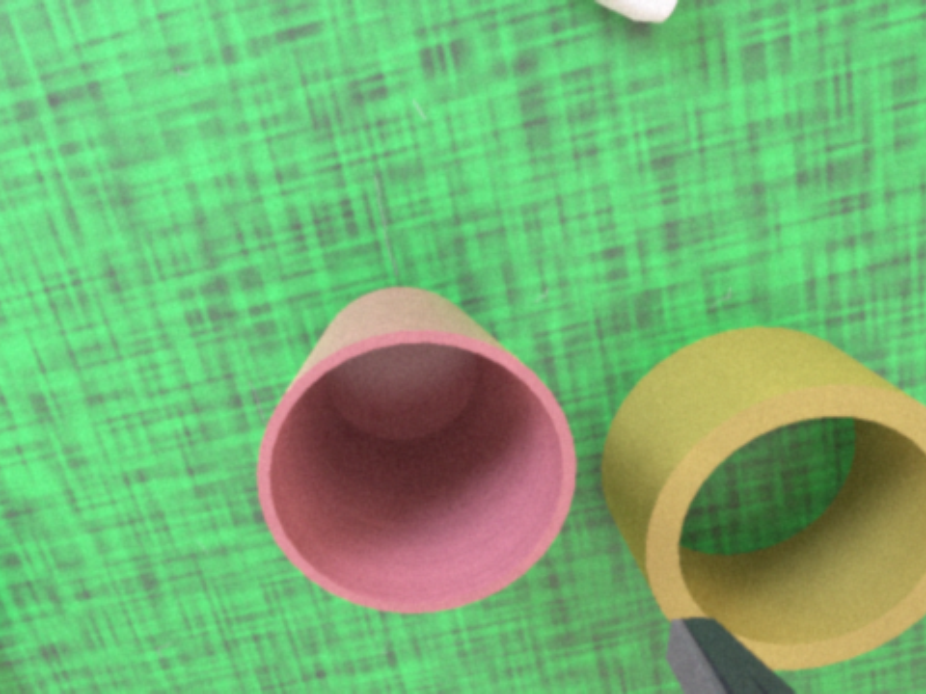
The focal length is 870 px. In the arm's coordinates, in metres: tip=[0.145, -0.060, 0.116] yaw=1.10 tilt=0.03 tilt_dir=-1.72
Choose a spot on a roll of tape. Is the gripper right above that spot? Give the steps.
Roll of tape: pixel (840, 556)
Where the gripper would land: (343, 246)
Gap right in the image ≈ 0.163 m
Gap up in the image ≈ -0.098 m
Image right, in the arm's axes = (cos(yaw), sin(yaw)) = (cos(1.10), sin(1.10)) = (0.454, 0.891)
Image up, in the arm's axes = (-sin(yaw), cos(yaw)) = (-0.891, 0.454)
Move = gap right · image right + gap up · image up = 0.163 · (0.454, 0.891) + (-0.098) · (-0.891, 0.454) = (0.161, 0.101) m
New position = tip + move = (0.145, -0.060) + (0.161, 0.101) = (0.306, 0.041) m
Distance to move = √(0.161² + 0.101²) = 0.190 m
Lined up (within 0.02 m)? 0.190 ≥ 0.02, so no
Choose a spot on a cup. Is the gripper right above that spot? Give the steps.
Cup: pixel (413, 459)
Where the gripper would land: (343, 246)
Gap right in the image ≈ 0.022 m
Gap up in the image ≈ -0.066 m
Image right, in the arm's axes = (cos(yaw), sin(yaw)) = (cos(1.10), sin(1.10)) = (0.454, 0.891)
Image up, in the arm's axes = (-sin(yaw), cos(yaw)) = (-0.891, 0.454)
Move = gap right · image right + gap up · image up = 0.022 · (0.454, 0.891) + (-0.066) · (-0.891, 0.454) = (0.069, -0.010) m
New position = tip + move = (0.145, -0.060) + (0.069, -0.010) = (0.214, -0.070) m
Distance to move = √(0.069² + (-0.010)²) = 0.070 m
Lined up (within 0.02 m)? 0.070 ≥ 0.02, so no
